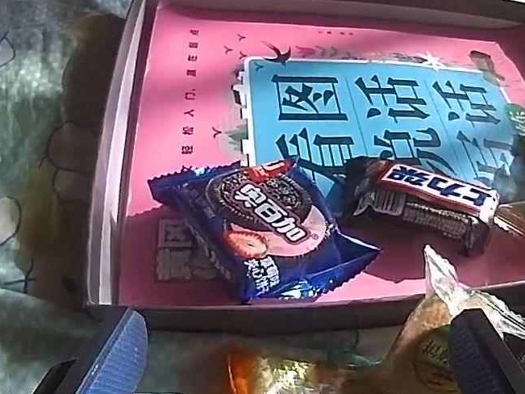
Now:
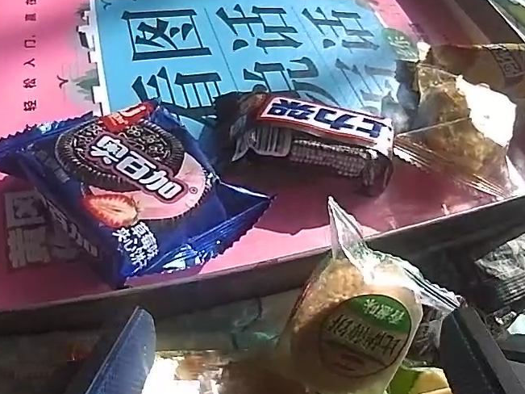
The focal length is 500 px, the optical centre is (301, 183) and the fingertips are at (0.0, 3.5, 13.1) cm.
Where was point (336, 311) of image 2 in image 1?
[428, 337]
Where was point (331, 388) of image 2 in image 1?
out of view
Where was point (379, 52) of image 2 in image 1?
[499, 126]
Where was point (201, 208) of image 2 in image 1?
[319, 252]
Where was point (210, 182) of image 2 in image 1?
[329, 231]
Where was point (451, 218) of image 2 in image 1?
out of view
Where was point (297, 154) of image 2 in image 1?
[409, 215]
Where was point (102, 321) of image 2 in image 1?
[226, 328]
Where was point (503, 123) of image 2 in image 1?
out of view
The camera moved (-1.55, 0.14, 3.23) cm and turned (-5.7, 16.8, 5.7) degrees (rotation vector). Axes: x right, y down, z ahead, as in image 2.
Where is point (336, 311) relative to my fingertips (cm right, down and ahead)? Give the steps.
Same point in image 1: (428, 337)
Lens distortion: too large to triangulate
Depth ≈ 12.2 cm
Right of the camera = (x - centre x) · depth / focal length = (336 - 301) · 12.2 / 500 = 0.9 cm
Down from the camera = (y - centre y) · depth / focal length = (311 - 183) · 12.2 / 500 = 3.1 cm
Offset = (right, down, depth) - fingertips = (0.9, 3.1, 12.2) - (0.0, 3.5, 13.1) = (0.9, -0.4, -0.9) cm
Between the fingers? yes
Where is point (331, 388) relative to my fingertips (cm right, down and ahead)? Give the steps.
Same point in image 1: out of view, so can't triangulate
Depth ≈ 12.8 cm
Right of the camera ≈ 0.8 cm
Down from the camera ≈ 5.6 cm
Offset = (right, down, depth) - fingertips = (0.8, 5.6, 12.8) - (0.0, 3.5, 13.1) = (0.8, 2.1, -0.3) cm
Between the fingers? no
